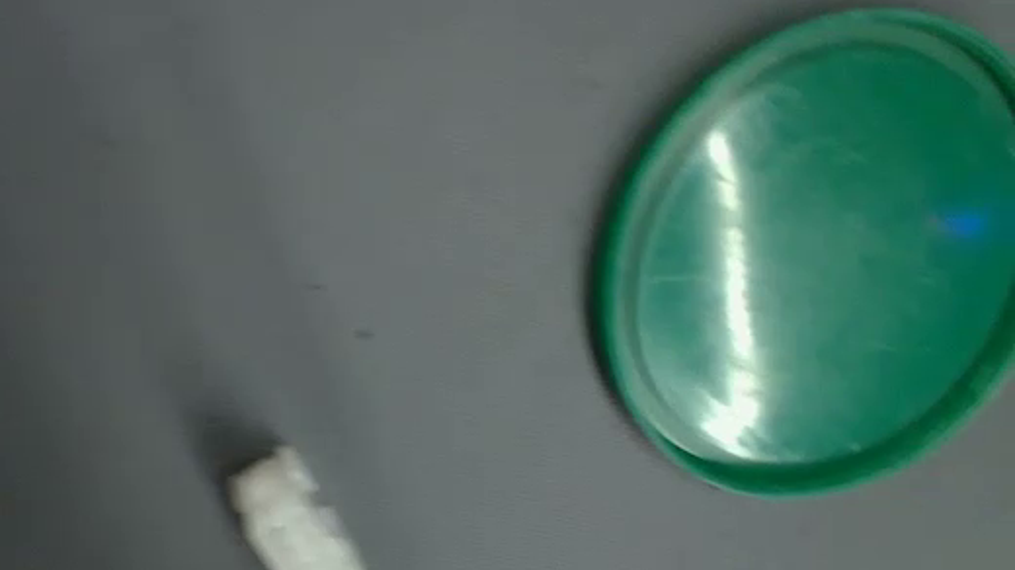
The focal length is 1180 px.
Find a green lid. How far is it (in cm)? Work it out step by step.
Position in the image: (805, 317)
Edge pixels: (804, 24), (804, 490)
Size in pixels = 490 - 24 = 466 px
Real size: about 8.4 cm
Distance = focal length * real size / size in pixels = 1180 * 8.4 / 466 = 21.3 cm
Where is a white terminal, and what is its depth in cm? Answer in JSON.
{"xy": [293, 531], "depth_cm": 19.6}
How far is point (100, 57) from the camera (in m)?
0.182
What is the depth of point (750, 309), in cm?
21.6
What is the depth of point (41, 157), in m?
0.185
